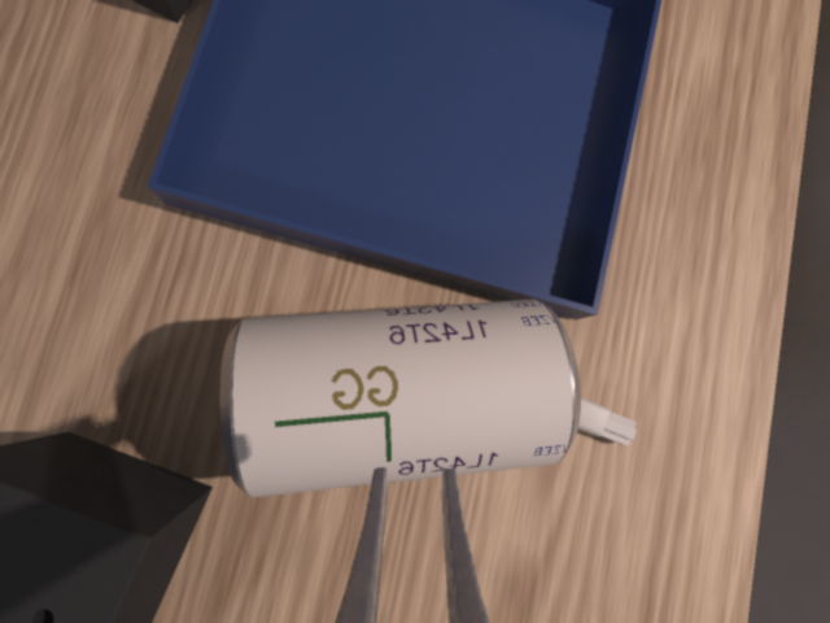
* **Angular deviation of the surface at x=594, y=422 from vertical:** 89°
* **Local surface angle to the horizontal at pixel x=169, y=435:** 0°
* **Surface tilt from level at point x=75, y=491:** 90°
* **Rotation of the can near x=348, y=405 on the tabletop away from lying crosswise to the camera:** 5°
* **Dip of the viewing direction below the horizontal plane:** 80°
